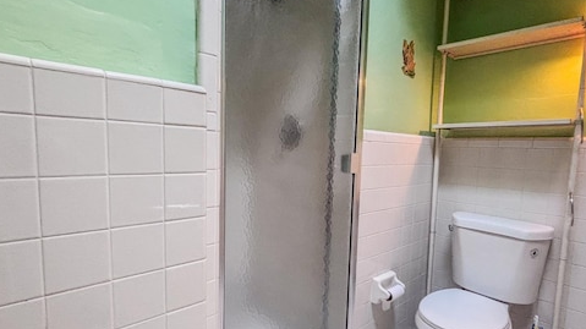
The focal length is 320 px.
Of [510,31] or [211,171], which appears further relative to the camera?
[510,31]

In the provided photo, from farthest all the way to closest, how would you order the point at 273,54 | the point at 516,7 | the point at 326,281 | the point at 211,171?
the point at 516,7
the point at 326,281
the point at 273,54
the point at 211,171

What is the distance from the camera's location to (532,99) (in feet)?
5.29

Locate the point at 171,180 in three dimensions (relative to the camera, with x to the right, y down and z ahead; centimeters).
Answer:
(-29, 4, 77)

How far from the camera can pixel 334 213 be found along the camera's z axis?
139cm

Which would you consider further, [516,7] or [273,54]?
[516,7]

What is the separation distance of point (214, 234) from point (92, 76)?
52 centimetres

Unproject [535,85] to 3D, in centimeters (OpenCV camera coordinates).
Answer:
(122, -40, 161)

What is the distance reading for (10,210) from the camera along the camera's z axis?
23.1 inches

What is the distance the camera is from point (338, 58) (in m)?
1.36

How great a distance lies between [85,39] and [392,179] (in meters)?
1.35

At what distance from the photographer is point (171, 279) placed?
786 mm

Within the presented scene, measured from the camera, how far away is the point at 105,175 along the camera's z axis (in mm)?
682

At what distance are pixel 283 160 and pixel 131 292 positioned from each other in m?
0.67

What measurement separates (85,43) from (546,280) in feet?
6.81

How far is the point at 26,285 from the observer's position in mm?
602

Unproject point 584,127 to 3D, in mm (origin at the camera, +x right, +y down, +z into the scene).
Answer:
(1332, -165, 1447)

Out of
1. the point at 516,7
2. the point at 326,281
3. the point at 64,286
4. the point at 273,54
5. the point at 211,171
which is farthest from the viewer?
the point at 516,7

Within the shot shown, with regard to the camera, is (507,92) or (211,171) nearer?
(211,171)

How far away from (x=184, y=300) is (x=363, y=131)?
3.28ft

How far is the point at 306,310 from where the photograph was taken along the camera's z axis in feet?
4.40

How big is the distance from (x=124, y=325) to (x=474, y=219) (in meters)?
1.60

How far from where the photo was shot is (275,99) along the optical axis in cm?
118
